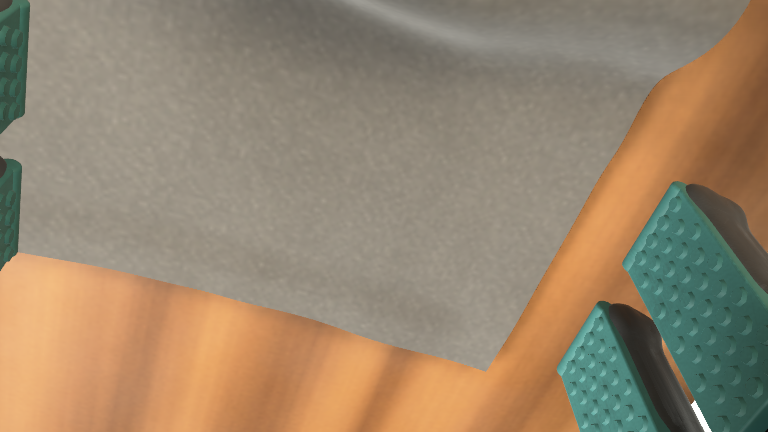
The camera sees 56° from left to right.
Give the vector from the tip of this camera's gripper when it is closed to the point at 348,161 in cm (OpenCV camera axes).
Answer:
(-0.1, -1.3, 4.7)

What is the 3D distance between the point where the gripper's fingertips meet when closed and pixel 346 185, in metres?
0.051

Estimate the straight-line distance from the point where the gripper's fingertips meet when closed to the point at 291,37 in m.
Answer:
0.051

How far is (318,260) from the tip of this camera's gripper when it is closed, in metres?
0.066

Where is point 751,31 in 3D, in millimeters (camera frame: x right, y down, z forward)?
(86, -43, 170)

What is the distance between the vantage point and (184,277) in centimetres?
20.0

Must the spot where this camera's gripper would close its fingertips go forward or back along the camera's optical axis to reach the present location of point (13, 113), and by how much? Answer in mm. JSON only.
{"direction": "back", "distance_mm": 20}

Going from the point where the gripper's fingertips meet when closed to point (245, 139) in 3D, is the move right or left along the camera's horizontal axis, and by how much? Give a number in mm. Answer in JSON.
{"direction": "left", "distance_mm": 26}

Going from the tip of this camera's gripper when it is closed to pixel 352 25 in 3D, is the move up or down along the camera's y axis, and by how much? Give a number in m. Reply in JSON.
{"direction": "up", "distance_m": 0.042}

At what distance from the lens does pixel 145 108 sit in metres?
0.173

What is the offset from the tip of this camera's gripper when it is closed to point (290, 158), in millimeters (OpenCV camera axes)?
(-15, -14, 46)

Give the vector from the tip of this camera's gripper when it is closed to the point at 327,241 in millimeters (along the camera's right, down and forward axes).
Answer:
(-7, 7, 60)

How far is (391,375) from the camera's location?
23.1cm

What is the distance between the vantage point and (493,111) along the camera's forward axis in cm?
17.6

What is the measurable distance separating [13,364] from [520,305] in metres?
0.155

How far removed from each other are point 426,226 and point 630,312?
6.4 centimetres

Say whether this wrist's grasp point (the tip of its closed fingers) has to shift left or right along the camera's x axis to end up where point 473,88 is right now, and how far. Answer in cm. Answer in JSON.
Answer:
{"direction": "right", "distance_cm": 3.0}

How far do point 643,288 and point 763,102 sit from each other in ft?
0.255

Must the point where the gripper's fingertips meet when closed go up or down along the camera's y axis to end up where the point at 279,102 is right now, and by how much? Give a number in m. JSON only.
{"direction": "up", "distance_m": 0.027}

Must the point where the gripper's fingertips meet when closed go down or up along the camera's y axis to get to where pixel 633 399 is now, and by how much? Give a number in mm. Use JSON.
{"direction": "down", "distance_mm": 33}
